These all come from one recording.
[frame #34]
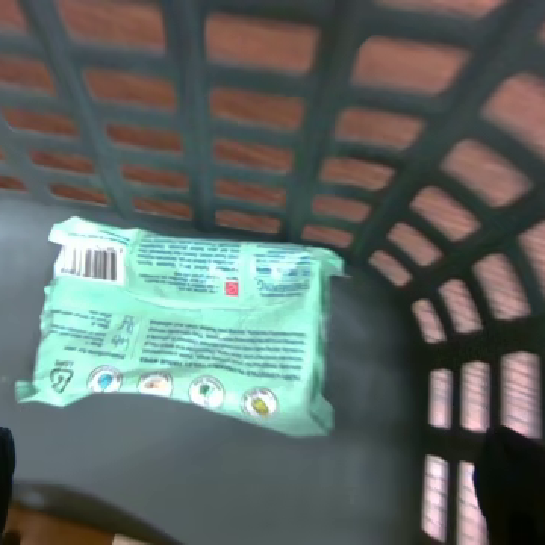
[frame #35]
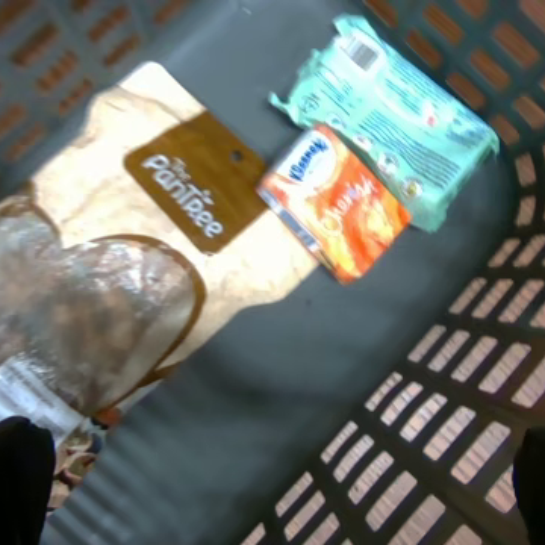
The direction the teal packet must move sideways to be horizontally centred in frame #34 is right.
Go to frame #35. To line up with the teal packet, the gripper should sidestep right.
